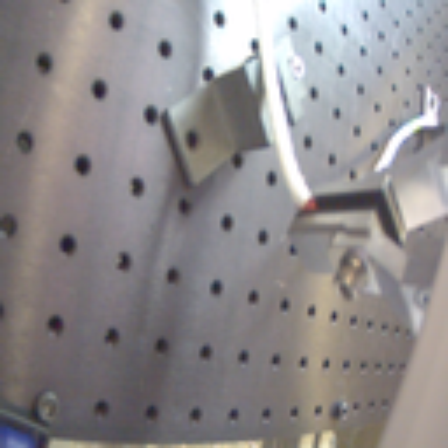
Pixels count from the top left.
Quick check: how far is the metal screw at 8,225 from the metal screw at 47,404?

59 millimeters

